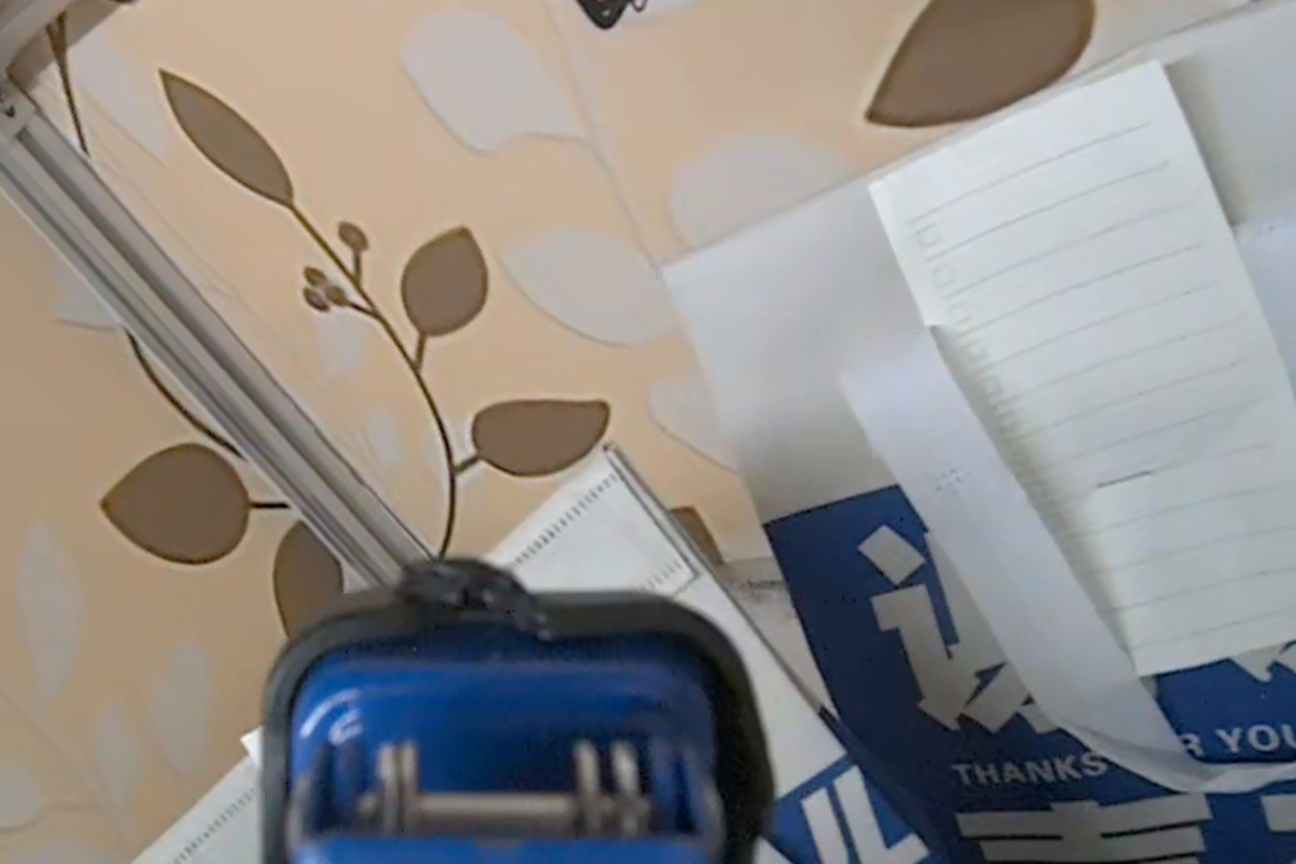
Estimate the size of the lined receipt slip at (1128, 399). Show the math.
Actual span ≈ 13.8 cm
Edge pixels: (1009, 113), (1235, 654)
Apparent span = √((1235 − 1009)² + (654 − 113)²) = 586 px
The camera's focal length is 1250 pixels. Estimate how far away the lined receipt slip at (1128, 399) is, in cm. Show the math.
Distance from the camera = focal length × actual span ÷ apparent span = 1250 × 13.8 ÷ 586 = 29.4 cm
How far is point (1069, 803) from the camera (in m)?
0.362
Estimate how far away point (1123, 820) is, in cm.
35.6
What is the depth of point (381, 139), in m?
0.599
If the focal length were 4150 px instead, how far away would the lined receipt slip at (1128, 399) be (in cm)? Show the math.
Distance from the camera = focal length × actual span ÷ apparent span = 4150 × 13.8 ÷ 586 = 97.7 cm
